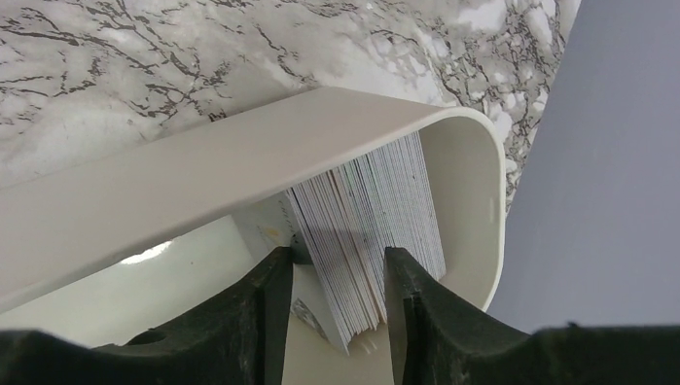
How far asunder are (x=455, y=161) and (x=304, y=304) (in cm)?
8.4

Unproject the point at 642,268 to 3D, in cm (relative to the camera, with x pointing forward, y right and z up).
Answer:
(27.0, 20.3, -5.1)

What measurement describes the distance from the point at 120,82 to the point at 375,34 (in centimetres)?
11.1

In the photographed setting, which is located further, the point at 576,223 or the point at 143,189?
the point at 576,223

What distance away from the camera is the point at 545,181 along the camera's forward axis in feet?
1.069

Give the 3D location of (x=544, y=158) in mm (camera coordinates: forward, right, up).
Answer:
(327, 162, 27)

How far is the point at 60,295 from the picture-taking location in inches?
6.25

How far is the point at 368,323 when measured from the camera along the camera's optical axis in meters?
0.173

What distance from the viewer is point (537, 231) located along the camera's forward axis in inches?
12.98

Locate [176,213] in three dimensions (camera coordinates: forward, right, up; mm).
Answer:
(103, -39, -5)

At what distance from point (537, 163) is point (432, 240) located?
20.3 centimetres

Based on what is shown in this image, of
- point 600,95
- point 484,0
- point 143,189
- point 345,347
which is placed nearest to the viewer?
point 143,189

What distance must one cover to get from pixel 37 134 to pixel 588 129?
1.071 feet

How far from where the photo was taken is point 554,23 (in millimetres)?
272

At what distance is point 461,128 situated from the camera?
0.468ft

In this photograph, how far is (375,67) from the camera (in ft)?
0.674

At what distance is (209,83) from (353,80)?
0.068 meters

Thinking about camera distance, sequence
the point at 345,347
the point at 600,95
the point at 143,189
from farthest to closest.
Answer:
the point at 600,95, the point at 345,347, the point at 143,189

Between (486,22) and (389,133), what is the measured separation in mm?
156

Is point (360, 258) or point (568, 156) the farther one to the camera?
point (568, 156)

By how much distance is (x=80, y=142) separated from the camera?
148mm

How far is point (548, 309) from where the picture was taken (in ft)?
1.049

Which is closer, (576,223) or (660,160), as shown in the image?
(660,160)
